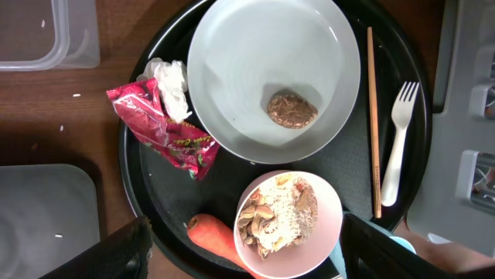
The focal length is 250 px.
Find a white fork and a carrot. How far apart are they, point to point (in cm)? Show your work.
White fork: at (406, 97), depth ~ 30.8 cm
Carrot: at (210, 235), depth ~ 25.7 cm
Offset across the image ~ 27.8 cm
Depth offset = 30.8 - 25.7 = 5.1 cm
Total distance = sqrt(offset across the image**2 + depth offset**2) = sqrt(27.8**2 + 5.1**2) = 28.3 cm
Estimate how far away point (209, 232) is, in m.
0.257
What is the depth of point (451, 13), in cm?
29.6
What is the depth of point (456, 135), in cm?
29.0
